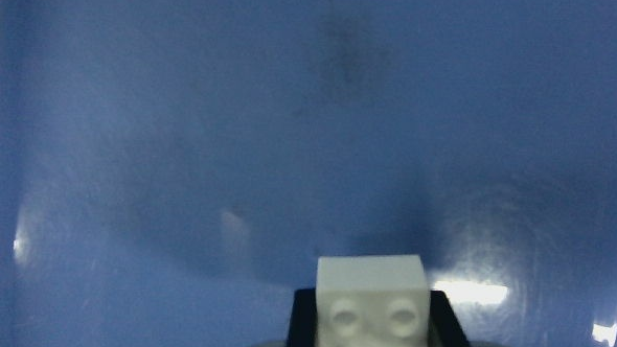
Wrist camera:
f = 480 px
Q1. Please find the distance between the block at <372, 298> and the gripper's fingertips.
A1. ~2.7 centimeters

